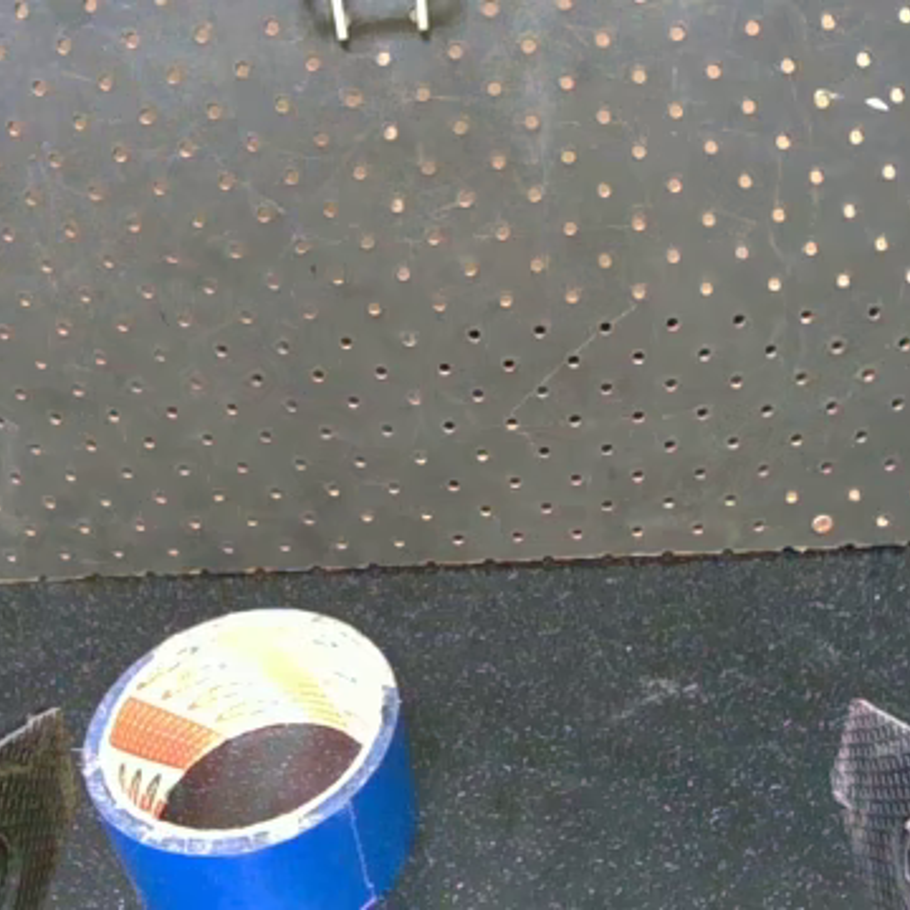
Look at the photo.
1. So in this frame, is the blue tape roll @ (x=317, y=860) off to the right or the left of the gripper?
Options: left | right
left
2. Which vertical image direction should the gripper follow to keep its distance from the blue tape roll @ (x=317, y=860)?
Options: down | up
up
